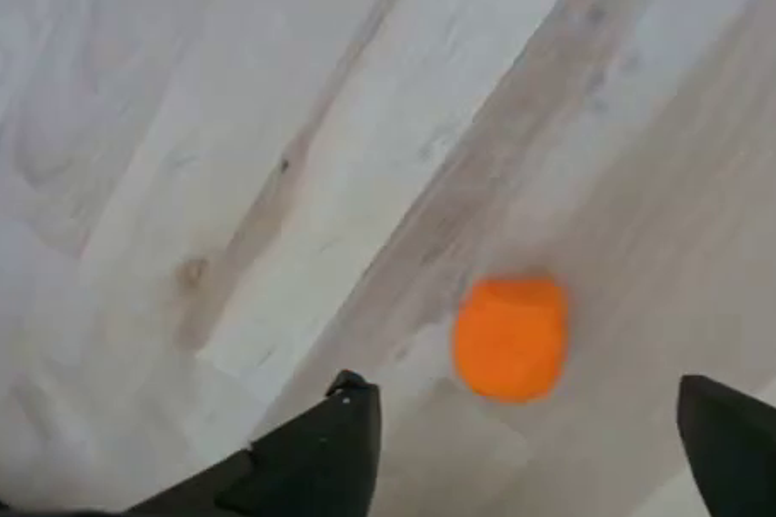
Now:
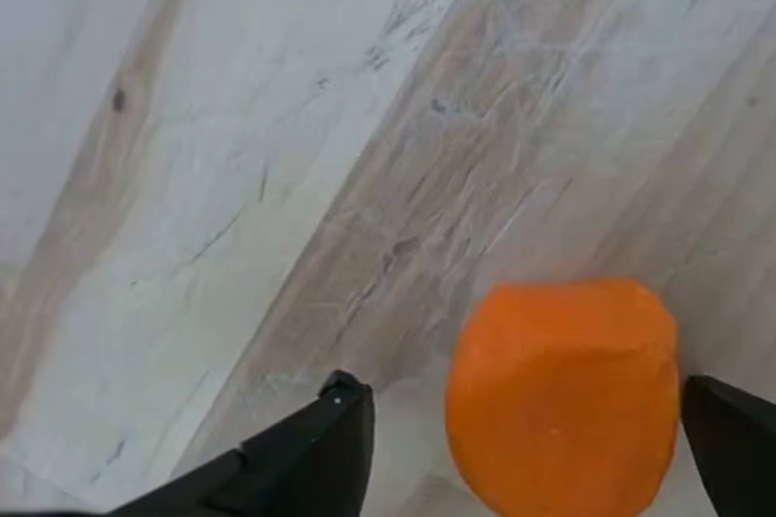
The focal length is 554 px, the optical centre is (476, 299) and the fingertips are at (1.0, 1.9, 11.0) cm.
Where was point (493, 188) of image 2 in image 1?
[484, 225]
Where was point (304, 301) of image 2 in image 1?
[379, 277]
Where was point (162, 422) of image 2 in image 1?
[293, 341]
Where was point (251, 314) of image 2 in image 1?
[349, 284]
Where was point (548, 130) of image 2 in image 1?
[514, 197]
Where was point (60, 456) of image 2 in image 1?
[233, 359]
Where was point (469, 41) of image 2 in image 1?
[477, 147]
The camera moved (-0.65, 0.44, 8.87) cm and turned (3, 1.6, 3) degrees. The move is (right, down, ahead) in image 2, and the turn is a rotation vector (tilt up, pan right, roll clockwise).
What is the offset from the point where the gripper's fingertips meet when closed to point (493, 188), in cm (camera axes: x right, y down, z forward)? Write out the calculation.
Same point in image 1: (484, 225)
Lens distortion: small
Corrected for the turn = (484, 225) rotated by (-3, -1.6, -3) degrees = (465, 254)
Disparity in y = 254 - 188 = 66 px
Pixels from centre = 254 - 299 = -45 px
Depth = (focal length * move down - pixels from centre * move ahead) / disparity = (554 * 0.44 - (-45) * 8.87) / 66 = (243.76 - (-399.15)) / 66 = 642.91 / 66 = 9.7 cm
Right of the camera = (x - centre x) * depth / focal length = (493 - 476) * 9.7 / 554 = 0.3 cm
Down from the camera = (y - centre y) * depth / focal length = (188 - 299) * 9.7 / 554 = -1.9 cm
Offset = (right, down, depth) - fingertips = (0.3, -1.9, 9.7) - (1.0, 1.9, 11.0) = (-0.7, -3.8, -1.3) cm
Would the fingertips close on that exact spot? no
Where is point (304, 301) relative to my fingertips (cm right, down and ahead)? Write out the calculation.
Same point in image 1: (379, 277)
Lens distortion: small
Corrected for the turn = (379, 277) rotated by (-3, -1.6, -3) degrees = (363, 312)
Disparity in x = 363 - 304 = 59 px
Pixels from centre = 363 - 476 = -113 px
Depth = (focal length * move right - pixels from centre * move ahead) / disparity = (554 * (-0.65) - (-113) * 8.87) / 59 = (-360.1 - (-1002.31)) / 59 = 642.21 / 59 = 10.9 cm
Right of the camera = (x - centre x) * depth / focal length = (304 - 476) * 10.9 / 554 = -3.4 cm
Down from the camera = (y - centre y) * depth / focal length = (301 - 299) * 10.9 / 554 = 0.0 cm
Offset = (right, down, depth) - fingertips = (-3.4, 0.0, 10.9) - (1.0, 1.9, 11.0) = (-4.4, -1.9, -0.1) cm
Would the fingertips close on that exact spot? no
